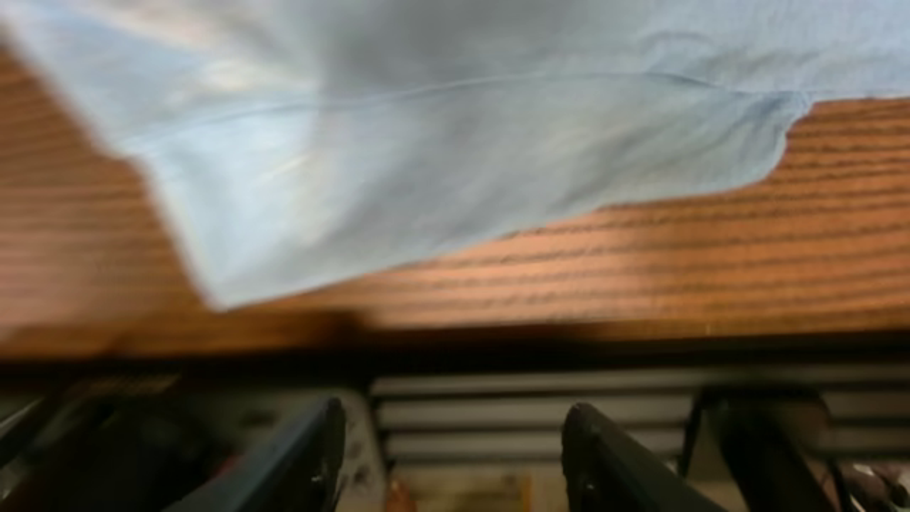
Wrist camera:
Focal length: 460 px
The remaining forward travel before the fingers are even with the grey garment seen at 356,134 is 0.081 m.
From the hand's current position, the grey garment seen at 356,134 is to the left.
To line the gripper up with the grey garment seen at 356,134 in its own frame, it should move 0.032 m to the left and 0.042 m up.
